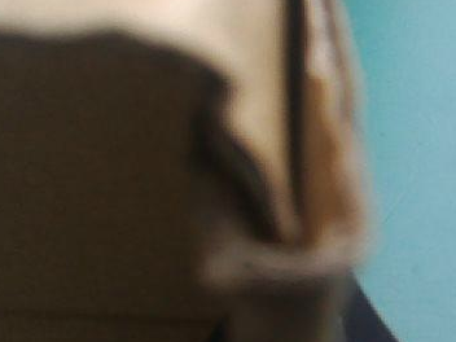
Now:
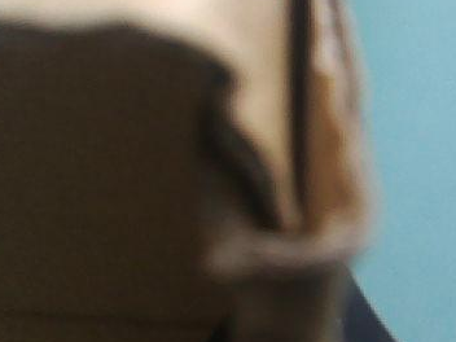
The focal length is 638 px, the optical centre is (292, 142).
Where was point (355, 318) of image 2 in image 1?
on the gripper
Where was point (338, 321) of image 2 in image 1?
on the gripper
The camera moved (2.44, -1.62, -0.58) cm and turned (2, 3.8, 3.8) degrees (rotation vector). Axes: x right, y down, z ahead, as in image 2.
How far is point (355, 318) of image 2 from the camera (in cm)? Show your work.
Same point in image 1: it moves with the camera, so can't triangulate
Estimated depth ~ 9.7 cm
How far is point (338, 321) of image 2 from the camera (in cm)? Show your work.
Same point in image 1: it moves with the camera, so can't triangulate
Estimated depth ~ 9.6 cm
